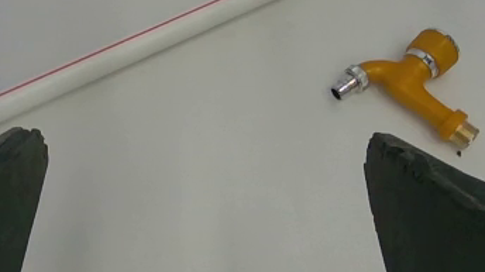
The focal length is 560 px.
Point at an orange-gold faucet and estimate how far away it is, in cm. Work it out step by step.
Pixel: (432, 54)
Endpoints: (406, 107), (437, 30)
Apparent size = √((437 - 406)² + (107 - 30)²) = 83 px
Physical size ≈ 7.1 cm
Distance = focal length × physical size / apparent size = 560 × 7.1 / 83 = 47.9 cm
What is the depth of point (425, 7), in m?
0.527
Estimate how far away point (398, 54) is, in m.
0.495
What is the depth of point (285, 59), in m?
0.494
